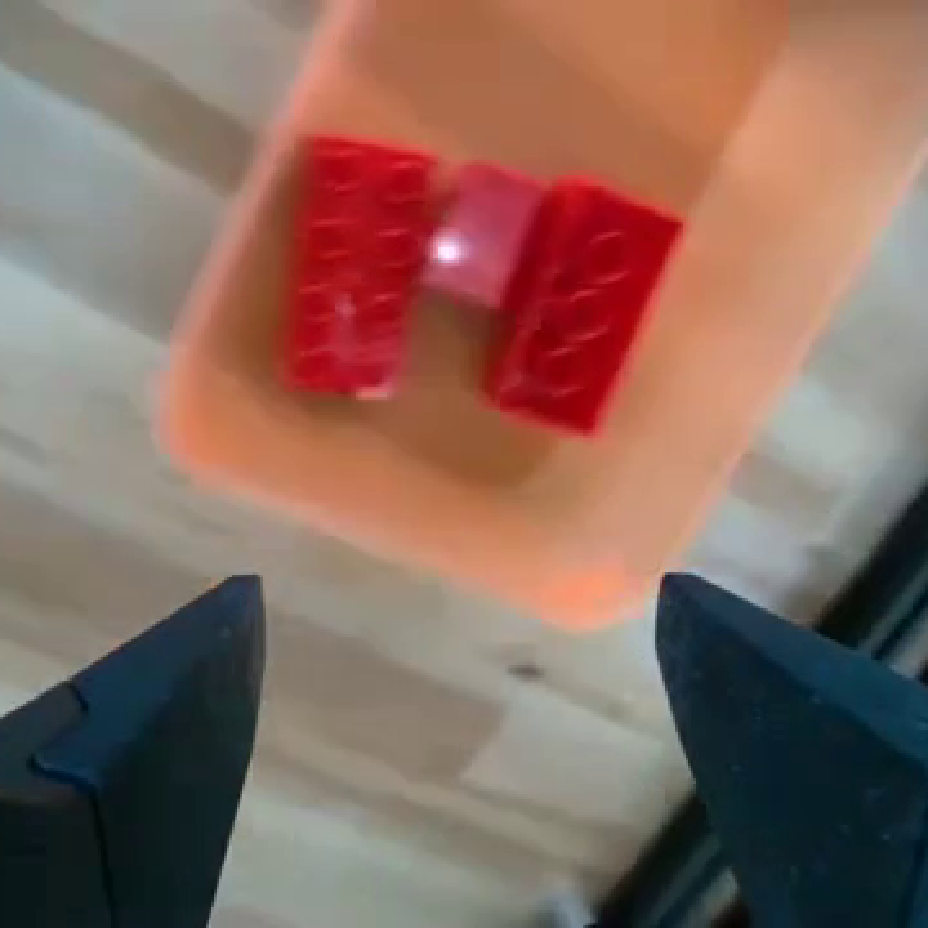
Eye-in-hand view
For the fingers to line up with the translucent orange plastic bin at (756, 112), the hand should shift 9.1 centimetres right.
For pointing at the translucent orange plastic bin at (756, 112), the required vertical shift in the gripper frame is up.
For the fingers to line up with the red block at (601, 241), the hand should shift 4.1 centimetres right.
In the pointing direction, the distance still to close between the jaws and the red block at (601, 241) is 12.1 centimetres.
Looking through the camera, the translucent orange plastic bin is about 23.3 centimetres away.
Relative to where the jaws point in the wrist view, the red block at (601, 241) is 3.5 centimetres up.
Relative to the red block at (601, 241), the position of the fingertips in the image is lower.
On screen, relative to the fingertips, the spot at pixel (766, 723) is lower.
